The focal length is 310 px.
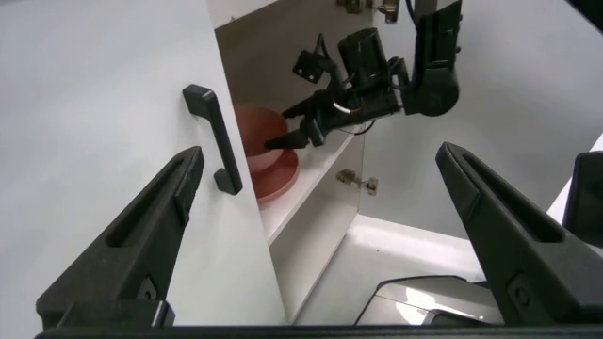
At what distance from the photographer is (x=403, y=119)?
60.6 cm

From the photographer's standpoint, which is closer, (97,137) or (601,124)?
(97,137)

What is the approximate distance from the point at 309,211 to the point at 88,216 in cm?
65.7

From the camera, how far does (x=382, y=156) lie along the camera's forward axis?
677 millimetres

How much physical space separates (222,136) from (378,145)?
483mm

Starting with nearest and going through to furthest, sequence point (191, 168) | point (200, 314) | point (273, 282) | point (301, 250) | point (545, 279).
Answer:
point (545, 279) → point (191, 168) → point (200, 314) → point (273, 282) → point (301, 250)

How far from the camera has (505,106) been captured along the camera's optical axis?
52.0 cm

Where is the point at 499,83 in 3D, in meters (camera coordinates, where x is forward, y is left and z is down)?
(0.502, -0.328, -0.152)

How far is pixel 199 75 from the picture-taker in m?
0.229

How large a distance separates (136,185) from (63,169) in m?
0.047

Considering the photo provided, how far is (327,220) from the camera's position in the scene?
2.624ft

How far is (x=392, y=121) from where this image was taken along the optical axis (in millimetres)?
619

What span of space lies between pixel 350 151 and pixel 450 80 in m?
0.345

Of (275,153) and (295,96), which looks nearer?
(275,153)

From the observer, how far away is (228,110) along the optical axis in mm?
266

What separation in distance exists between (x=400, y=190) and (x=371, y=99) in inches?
13.89

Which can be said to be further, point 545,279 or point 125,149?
point 125,149

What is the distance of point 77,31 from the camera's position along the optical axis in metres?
0.154

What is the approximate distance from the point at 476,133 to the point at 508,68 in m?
0.123

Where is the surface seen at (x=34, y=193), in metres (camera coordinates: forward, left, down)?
(0.157, 0.137, 0.009)

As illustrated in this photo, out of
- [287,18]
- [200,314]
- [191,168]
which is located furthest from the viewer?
[287,18]

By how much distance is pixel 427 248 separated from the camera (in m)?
0.880

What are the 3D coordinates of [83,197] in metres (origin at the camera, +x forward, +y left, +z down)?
(0.179, 0.127, 0.013)
